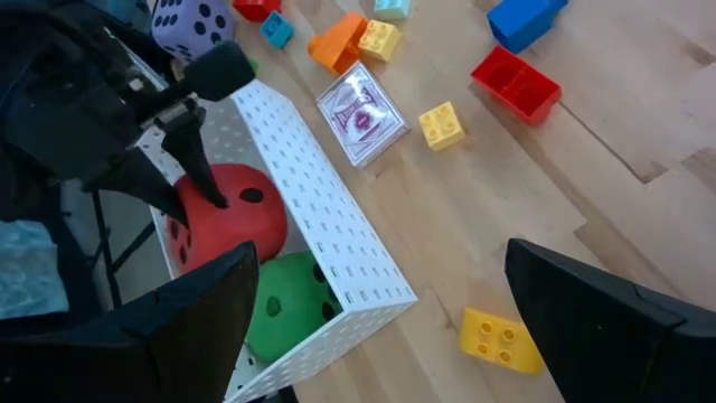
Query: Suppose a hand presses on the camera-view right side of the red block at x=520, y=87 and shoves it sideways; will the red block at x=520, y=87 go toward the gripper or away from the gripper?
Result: Toward the gripper
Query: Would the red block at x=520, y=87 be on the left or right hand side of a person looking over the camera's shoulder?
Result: Right
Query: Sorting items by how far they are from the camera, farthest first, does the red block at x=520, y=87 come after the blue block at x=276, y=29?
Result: Yes
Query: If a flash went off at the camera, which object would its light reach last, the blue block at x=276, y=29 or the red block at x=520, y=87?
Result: The blue block
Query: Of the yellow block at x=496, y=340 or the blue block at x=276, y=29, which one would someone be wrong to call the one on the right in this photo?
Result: The blue block
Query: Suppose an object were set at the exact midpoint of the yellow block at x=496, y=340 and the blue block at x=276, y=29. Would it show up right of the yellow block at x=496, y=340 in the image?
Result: No
